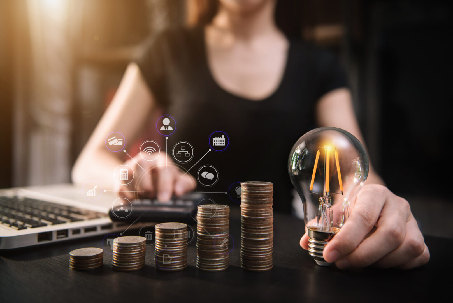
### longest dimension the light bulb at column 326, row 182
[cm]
10.3 centimeters

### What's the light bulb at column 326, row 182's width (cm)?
5.5 centimeters

